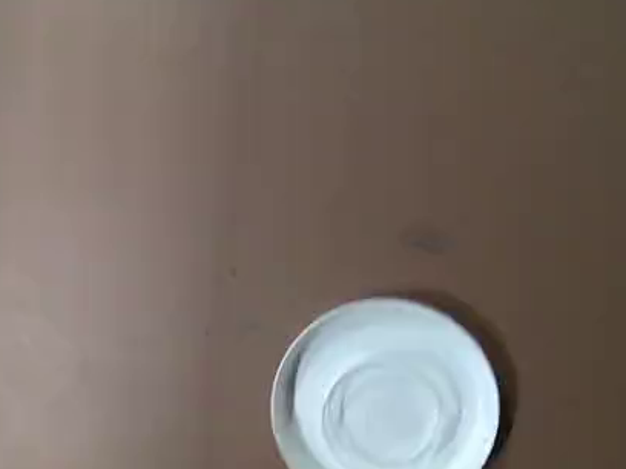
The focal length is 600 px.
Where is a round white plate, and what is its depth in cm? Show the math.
Position in the image: (385, 396)
Edge pixels: (272, 408), (499, 408)
Size in the image = 499 - 272 = 227 px
Real size ≈ 18.6 cm
Distance = focal length * real size / size in the image = 600 * 18.6 / 227 = 49.2 cm
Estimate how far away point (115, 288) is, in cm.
52.1
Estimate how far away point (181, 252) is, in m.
0.508
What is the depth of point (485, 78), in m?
0.455
